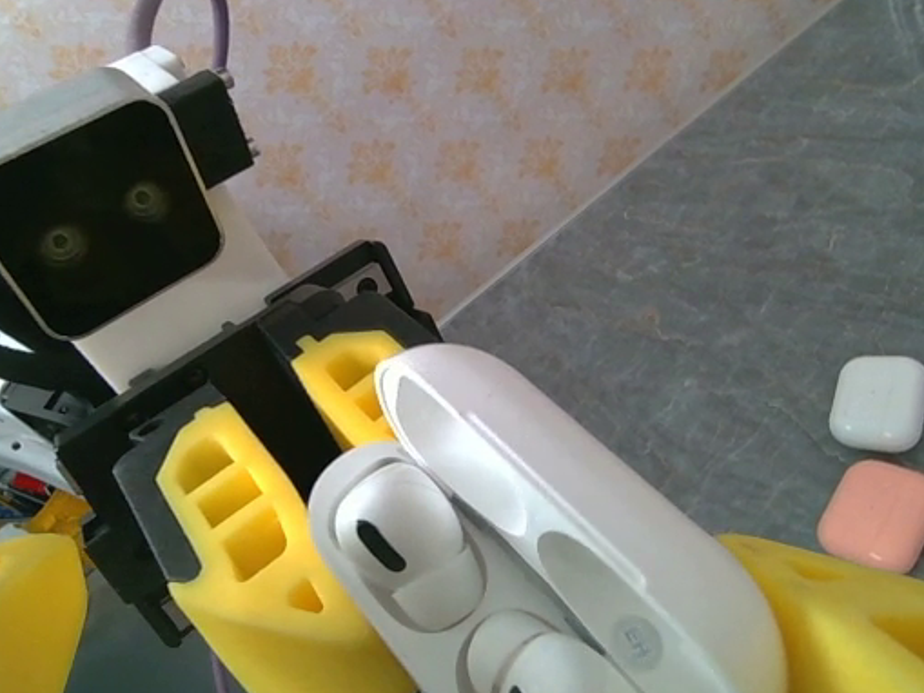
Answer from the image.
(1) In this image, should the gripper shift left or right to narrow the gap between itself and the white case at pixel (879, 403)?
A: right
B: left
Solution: A
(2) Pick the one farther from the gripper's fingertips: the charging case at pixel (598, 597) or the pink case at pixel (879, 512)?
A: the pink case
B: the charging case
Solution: A
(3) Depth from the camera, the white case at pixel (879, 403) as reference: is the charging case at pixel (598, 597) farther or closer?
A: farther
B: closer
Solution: B
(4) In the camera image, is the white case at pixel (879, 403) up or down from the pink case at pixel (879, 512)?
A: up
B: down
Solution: A
